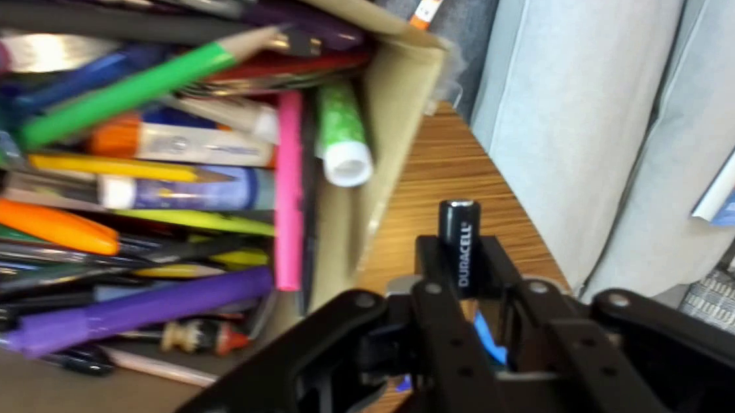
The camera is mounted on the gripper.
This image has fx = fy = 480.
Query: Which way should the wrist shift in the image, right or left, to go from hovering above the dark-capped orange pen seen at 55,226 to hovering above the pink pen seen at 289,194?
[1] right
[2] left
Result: 1
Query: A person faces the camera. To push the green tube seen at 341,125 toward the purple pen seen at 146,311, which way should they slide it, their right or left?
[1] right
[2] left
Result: 1
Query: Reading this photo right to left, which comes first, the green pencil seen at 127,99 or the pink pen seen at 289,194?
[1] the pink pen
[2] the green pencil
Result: 1
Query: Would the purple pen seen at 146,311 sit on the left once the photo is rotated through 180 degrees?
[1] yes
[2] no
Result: 2
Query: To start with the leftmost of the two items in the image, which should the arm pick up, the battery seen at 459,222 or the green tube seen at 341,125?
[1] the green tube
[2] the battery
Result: 1
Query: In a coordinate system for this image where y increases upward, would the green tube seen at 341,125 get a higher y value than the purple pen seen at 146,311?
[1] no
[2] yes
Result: 2
